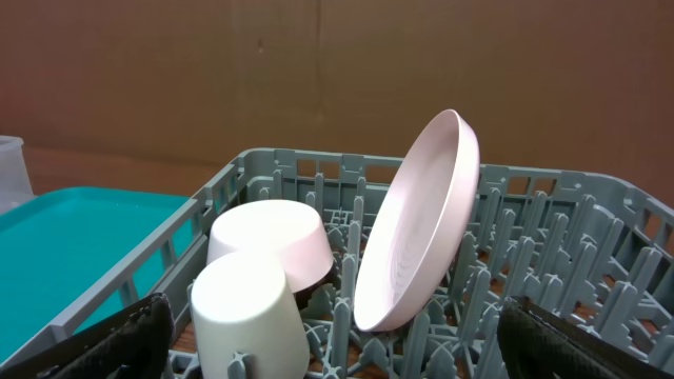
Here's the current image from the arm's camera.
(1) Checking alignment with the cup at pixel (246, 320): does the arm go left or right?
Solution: left
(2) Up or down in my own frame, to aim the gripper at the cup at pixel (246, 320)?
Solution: down
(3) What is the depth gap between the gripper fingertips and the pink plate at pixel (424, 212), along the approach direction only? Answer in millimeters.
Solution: 204
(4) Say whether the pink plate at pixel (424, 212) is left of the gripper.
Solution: No
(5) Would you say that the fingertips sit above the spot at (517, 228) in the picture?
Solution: No
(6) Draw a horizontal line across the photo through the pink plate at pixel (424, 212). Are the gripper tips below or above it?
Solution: Below
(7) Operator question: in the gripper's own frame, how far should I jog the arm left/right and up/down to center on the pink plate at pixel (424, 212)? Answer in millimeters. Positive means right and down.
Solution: [81, 79]
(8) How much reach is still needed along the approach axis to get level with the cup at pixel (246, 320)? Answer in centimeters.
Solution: 7.0
